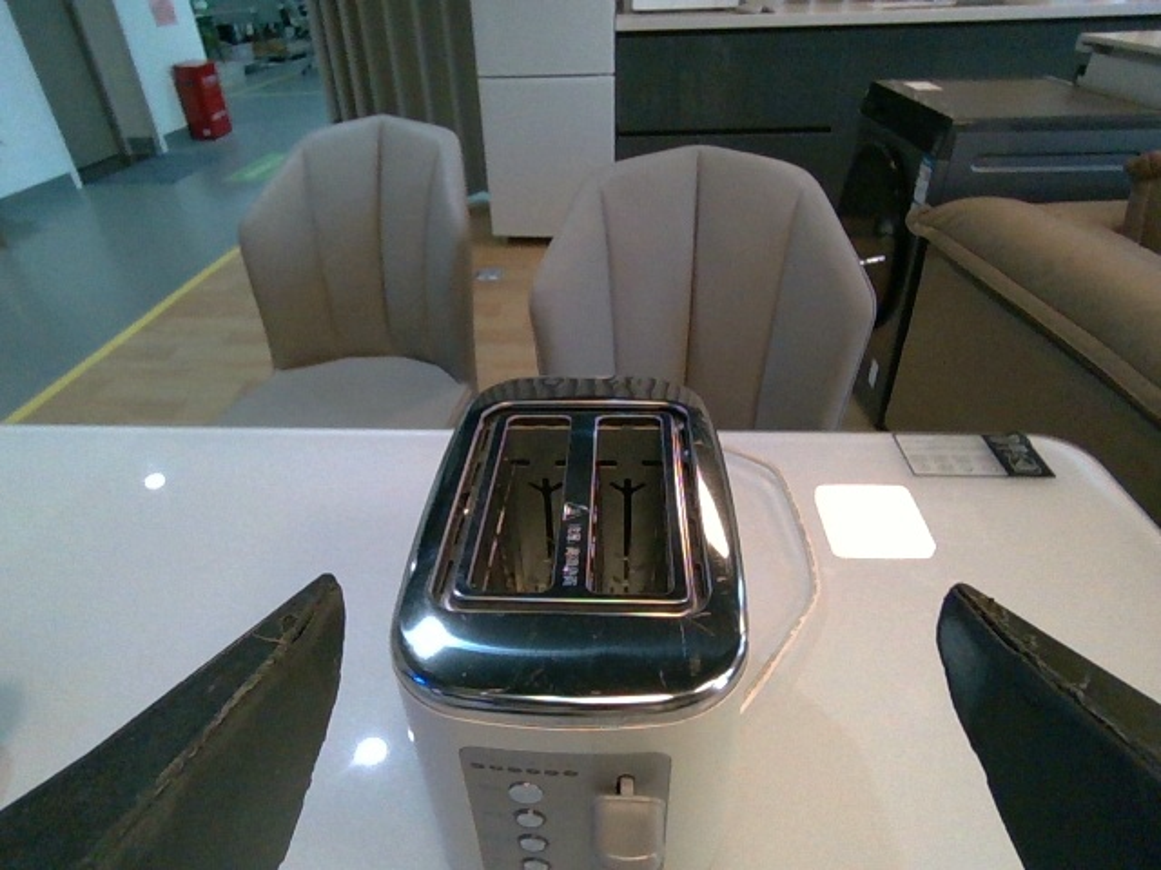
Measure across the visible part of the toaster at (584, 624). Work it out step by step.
True size ≈ 14.6 cm
Endpoints: (392, 624), (744, 624)
Size in pixels = 744 − 392 = 352 px
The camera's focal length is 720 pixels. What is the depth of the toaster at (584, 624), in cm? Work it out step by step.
Depth = focal length × true size / size in pixels = 720 × 14.6 / 352 = 29.9 cm
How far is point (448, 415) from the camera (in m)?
1.32
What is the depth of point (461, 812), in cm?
31.2
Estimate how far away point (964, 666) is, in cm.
9.4
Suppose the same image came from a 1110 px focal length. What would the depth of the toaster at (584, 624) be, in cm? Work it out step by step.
Depth = focal length × true size / size in pixels = 1110 × 14.6 / 352 = 46.0 cm
